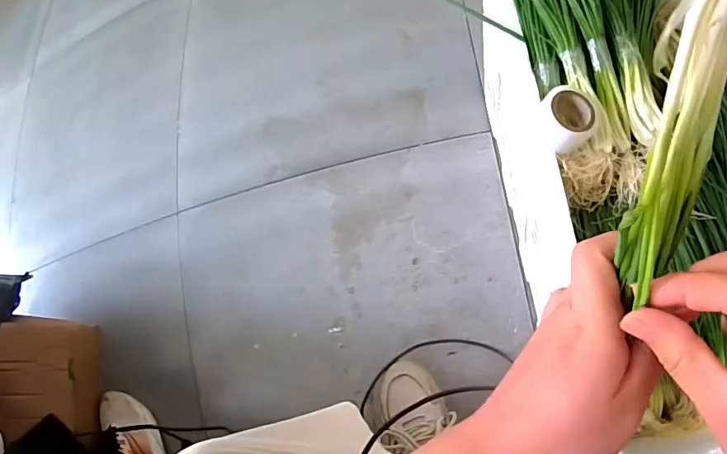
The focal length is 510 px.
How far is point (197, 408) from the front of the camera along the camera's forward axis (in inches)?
32.71

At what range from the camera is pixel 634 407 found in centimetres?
19.5

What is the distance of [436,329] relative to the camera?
0.761 meters

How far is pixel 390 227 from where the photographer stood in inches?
32.33

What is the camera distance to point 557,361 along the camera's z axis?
0.708ft

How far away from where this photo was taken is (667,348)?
17.8 centimetres

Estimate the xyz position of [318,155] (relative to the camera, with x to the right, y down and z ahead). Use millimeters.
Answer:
(-81, -123, 878)

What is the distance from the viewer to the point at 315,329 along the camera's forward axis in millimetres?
819

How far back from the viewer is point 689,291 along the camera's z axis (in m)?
0.177

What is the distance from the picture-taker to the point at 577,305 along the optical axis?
0.221 metres
